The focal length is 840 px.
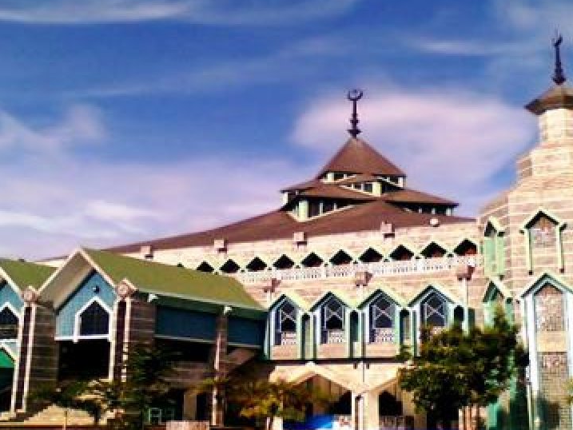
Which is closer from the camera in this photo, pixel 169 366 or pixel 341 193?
pixel 169 366

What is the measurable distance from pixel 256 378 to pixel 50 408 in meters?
12.6

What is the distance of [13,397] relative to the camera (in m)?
41.2

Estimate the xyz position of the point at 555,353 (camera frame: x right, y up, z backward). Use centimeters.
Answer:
(1206, -623, -3748)

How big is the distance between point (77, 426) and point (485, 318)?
19882 millimetres

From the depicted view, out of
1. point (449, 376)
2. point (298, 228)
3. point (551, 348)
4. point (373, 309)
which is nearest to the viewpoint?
point (449, 376)

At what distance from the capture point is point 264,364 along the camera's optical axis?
48.1 m

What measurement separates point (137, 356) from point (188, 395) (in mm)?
26871

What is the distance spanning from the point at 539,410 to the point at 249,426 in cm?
1586

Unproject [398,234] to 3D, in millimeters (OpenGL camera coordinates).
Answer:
(6669, -1168, -49798)

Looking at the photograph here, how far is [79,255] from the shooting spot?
42288 mm

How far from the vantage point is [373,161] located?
226ft

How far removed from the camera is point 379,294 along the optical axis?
45296mm

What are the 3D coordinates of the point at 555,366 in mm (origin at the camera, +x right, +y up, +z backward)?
(11998, -6766, -37305)

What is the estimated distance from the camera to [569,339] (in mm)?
37268

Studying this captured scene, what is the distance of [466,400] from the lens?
26364mm

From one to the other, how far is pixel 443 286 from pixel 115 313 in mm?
16595

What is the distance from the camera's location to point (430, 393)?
26.5 metres

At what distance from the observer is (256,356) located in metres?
48.2

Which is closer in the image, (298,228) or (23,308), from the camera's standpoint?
(23,308)

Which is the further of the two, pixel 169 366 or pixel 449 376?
pixel 449 376

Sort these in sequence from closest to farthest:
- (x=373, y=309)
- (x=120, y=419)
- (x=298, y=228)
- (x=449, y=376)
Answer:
(x=120, y=419) → (x=449, y=376) → (x=373, y=309) → (x=298, y=228)

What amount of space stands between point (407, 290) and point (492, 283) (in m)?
5.45
